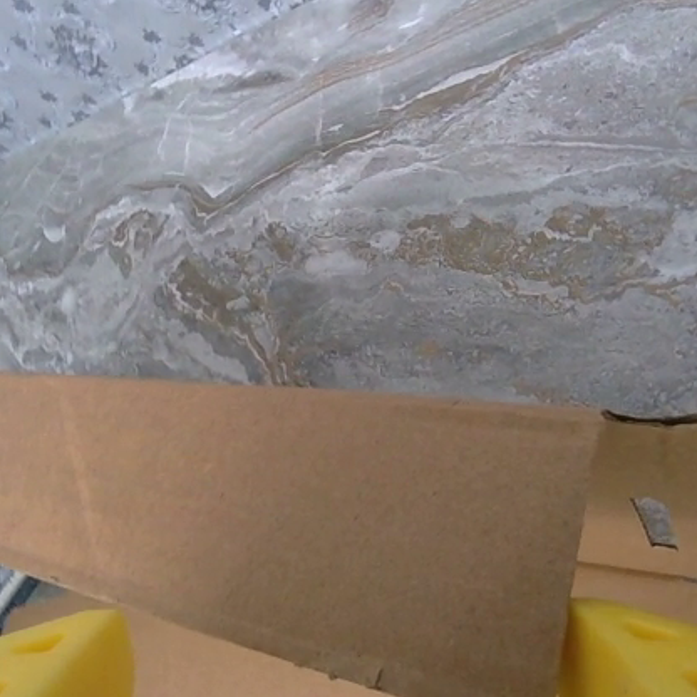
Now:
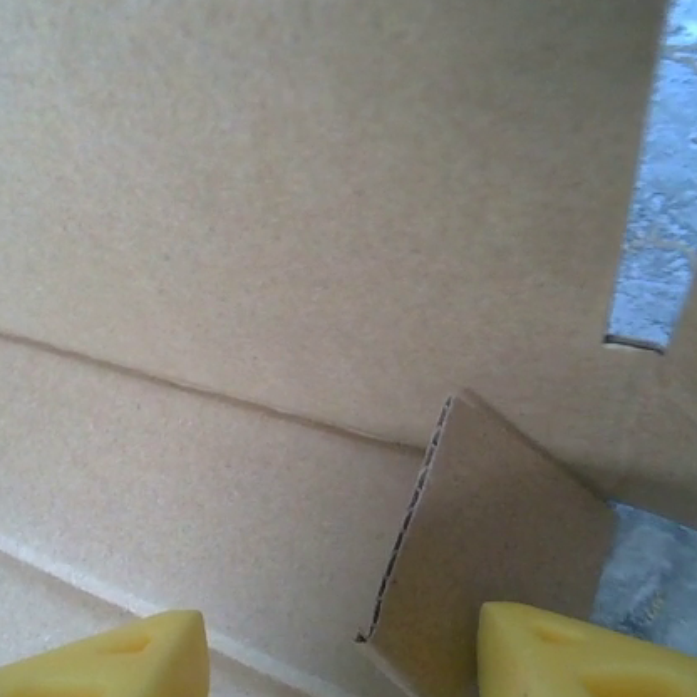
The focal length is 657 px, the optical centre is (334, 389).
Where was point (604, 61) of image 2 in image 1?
[601, 513]
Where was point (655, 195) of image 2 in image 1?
[661, 392]
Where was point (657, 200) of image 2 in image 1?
[663, 395]
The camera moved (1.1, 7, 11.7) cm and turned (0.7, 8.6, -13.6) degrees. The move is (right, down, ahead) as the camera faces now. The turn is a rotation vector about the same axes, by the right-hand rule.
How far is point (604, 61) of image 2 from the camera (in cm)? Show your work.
In image 1: (601, 513)
Lens distortion: small
Corrected for the turn = (601, 513) rotated by (-0.7, -8.6, 13.6) degrees = (458, 561)
Disparity in y = 561 - 61 = 500 px
Pixels from centre = 561 - 389 = 172 px
Depth = (focal length · move down - pixels from centre · move ahead) / disparity = (657 · 7 - 172 · 11.7) / 500 = (4599 - 2012.4) / 500 = 2586.6 / 500 = 5.2 cm
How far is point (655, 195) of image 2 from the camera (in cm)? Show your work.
In image 1: (661, 392)
Lens distortion: small
Corrected for the turn = (661, 392) rotated by (-0.7, -8.6, 13.6) degrees = (537, 461)
Disparity in y = 461 - 195 = 266 px
Pixels from centre = 461 - 389 = 72 px
Depth = (focal length · move down - pixels from centre · move ahead) / disparity = (657 · 7 - 72 · 11.7) / 266 = (4599 - 842.4) / 266 = 3756.6 / 266 = 14.1 cm
